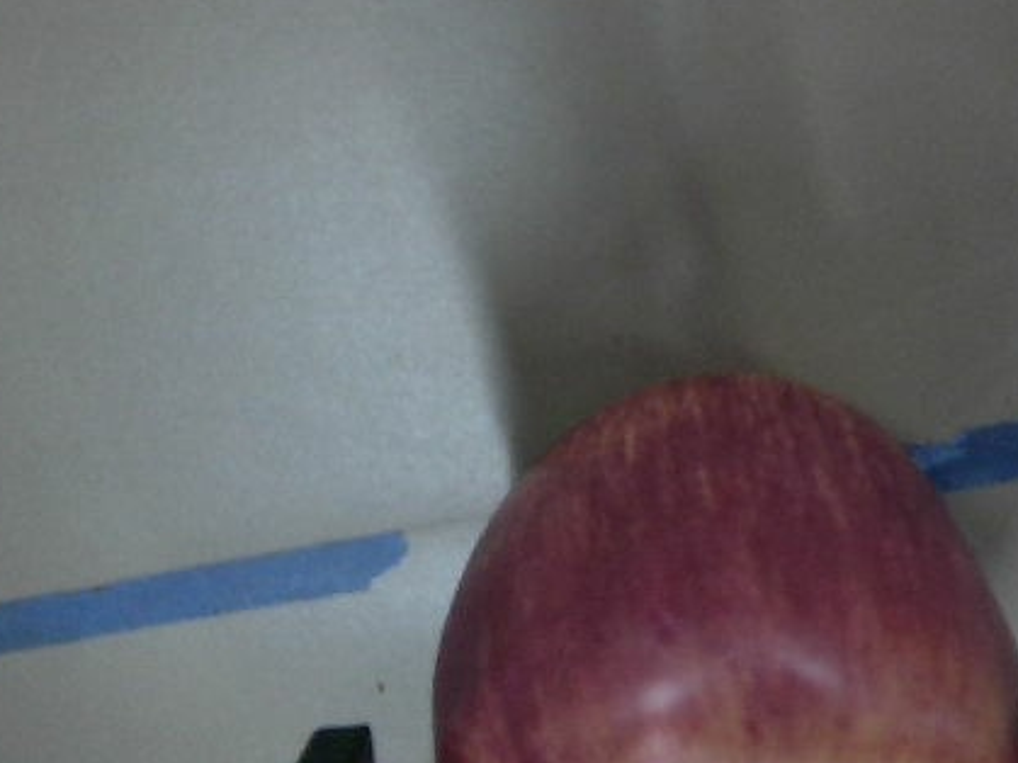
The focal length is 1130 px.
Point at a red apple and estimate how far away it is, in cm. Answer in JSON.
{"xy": [730, 679], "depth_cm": 11.5}
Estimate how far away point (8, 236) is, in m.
0.169
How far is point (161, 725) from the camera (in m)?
0.204
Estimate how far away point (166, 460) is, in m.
0.182
